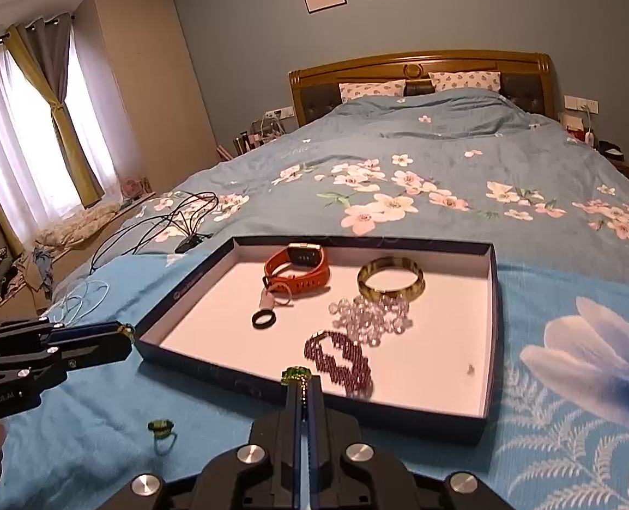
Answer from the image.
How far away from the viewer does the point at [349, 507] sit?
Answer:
0.057 m
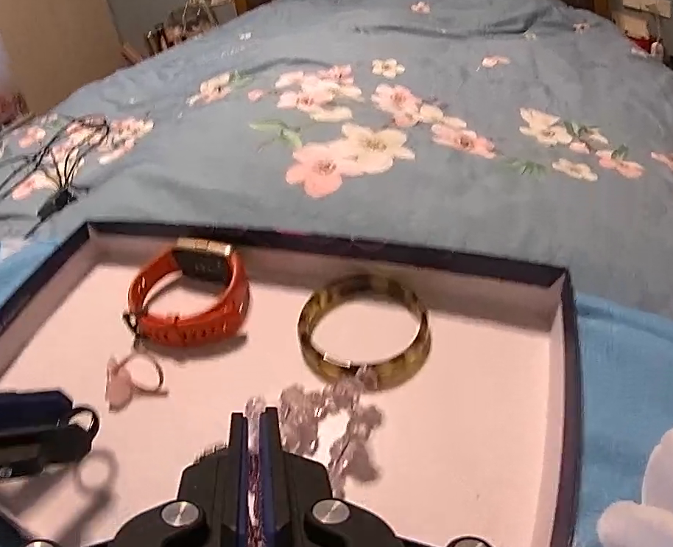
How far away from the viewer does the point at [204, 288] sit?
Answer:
0.252 m
